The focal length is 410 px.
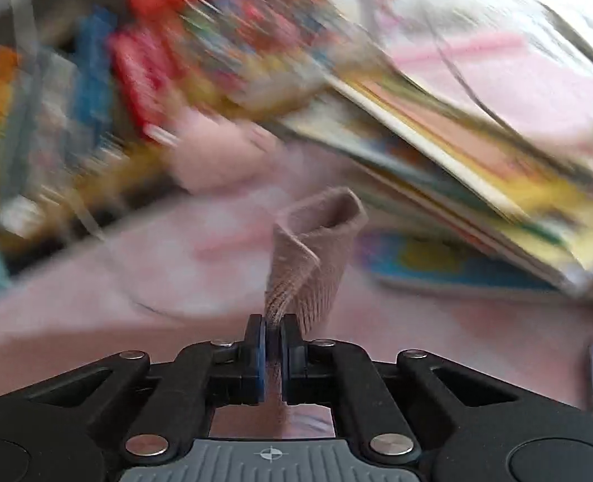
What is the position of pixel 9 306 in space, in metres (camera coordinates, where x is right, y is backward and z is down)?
(-0.286, -0.341, 0.069)

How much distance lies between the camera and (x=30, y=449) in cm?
4.8

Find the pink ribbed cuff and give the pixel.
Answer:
[315, 255]

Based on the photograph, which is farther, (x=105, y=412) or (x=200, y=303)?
(x=200, y=303)

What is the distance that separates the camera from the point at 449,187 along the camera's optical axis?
0.205 m

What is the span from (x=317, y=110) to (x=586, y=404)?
29.7 centimetres

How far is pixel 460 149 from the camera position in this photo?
209 millimetres

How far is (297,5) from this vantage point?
1.434 feet

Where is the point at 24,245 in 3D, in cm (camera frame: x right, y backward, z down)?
(-30.3, -39.5, 0.8)

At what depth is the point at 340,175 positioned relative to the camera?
37.7 cm

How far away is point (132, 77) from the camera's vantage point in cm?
43.7

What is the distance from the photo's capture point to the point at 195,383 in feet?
0.248

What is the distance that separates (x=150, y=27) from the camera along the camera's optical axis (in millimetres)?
435

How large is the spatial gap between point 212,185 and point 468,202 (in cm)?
27.2

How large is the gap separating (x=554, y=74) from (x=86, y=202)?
1.538 feet

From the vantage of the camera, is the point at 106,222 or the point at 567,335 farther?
the point at 106,222

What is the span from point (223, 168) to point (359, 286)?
0.649ft

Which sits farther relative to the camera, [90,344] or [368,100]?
[368,100]
